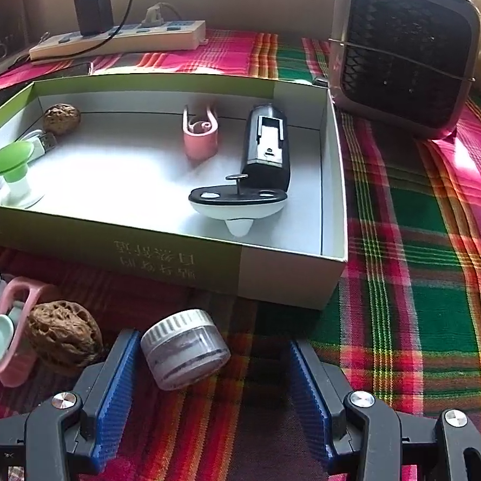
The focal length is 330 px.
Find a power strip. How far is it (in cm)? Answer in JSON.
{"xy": [177, 33], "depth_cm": 34.3}
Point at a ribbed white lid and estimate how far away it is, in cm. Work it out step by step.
Location: (189, 319)
Edges: (141, 343), (207, 313)
Size in the image = sqrt((207 - 141)**2 + (343 - 313)**2) = 72 px
Physical size ~ 2.4 cm
Distance = focal length * physical size / size in the image = 330 * 2.4 / 72 = 11.0 cm
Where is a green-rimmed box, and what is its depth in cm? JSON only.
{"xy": [119, 177], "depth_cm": 19.2}
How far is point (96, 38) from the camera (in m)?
0.361
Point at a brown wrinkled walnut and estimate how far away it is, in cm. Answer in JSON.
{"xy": [63, 331], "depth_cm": 10.3}
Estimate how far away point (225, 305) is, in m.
0.138
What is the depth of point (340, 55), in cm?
20.9
